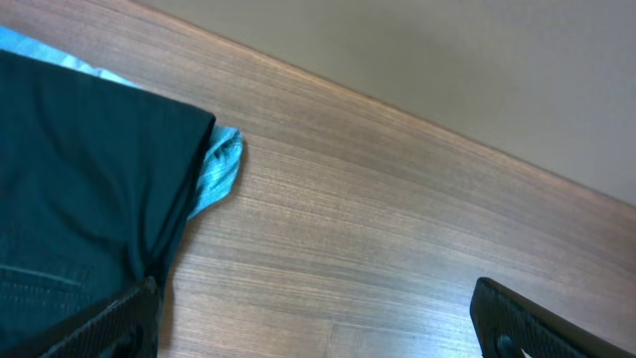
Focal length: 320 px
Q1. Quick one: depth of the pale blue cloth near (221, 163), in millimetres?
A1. It's roughly 315 mm from the lens.

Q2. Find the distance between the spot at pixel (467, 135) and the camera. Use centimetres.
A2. Its depth is about 46.2 cm.

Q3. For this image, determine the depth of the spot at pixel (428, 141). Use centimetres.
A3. The camera is 44.4 cm from the spot at pixel (428, 141).

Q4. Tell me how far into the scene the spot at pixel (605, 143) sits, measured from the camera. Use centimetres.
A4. I'd estimate 40.4 cm.

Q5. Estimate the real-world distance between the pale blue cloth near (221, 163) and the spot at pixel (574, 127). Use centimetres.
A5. approx 41.4 cm

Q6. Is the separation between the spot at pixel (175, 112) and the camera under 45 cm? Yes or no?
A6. yes

